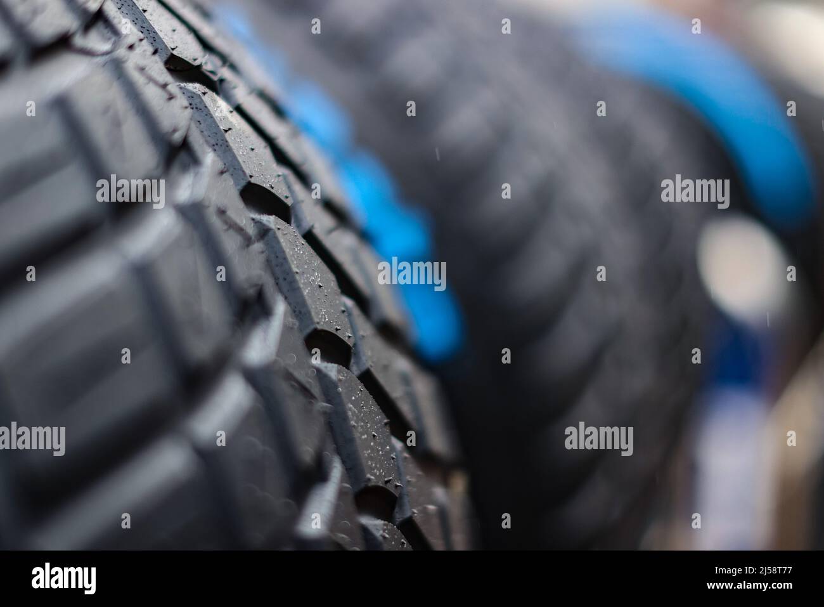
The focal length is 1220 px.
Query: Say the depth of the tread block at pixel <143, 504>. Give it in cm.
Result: ~33.0 centimetres
